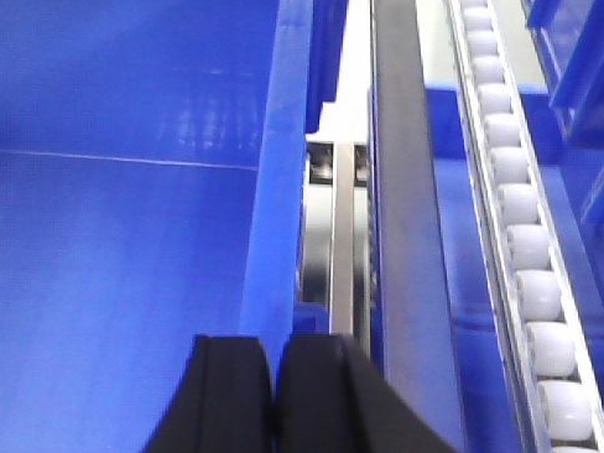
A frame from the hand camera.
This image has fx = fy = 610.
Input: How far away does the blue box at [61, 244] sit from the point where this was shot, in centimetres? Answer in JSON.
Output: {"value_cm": 37.0}
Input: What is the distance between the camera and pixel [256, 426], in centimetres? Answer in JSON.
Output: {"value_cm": 8.9}
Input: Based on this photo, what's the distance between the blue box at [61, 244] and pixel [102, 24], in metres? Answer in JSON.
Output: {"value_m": 0.135}
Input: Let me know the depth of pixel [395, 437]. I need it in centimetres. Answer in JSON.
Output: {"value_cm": 8.5}
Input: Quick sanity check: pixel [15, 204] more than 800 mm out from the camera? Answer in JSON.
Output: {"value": false}
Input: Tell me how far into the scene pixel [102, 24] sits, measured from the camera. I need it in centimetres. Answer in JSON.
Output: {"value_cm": 33.0}
